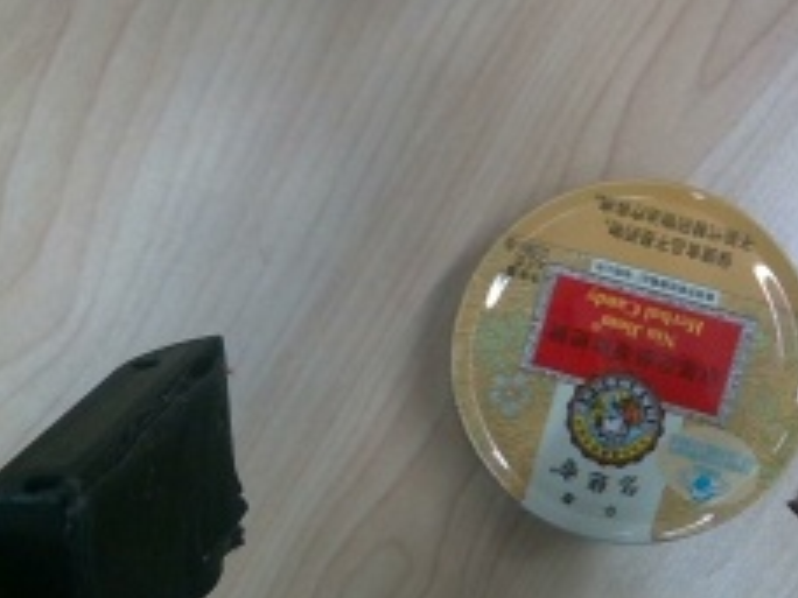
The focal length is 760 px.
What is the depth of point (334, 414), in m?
0.172
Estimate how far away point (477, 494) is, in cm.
17.0
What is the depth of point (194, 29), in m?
0.175
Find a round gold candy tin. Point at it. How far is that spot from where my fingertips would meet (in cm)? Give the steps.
Where the fingertips would meet: pixel (519, 411), depth ≈ 11.4 cm
Round gold candy tin: pixel (638, 340), depth ≈ 14.4 cm
Ahead = object depth - fingertip depth = 14.4 - 11.4 = 3.0 cm
Right of the fingertips ≈ 2.5 cm
Down from the fingertips ≈ -1.1 cm
Total distance = √(ahead² + right² + down²) = √(3.0² + 2.5² + (-1.1)²) = 4.1 cm
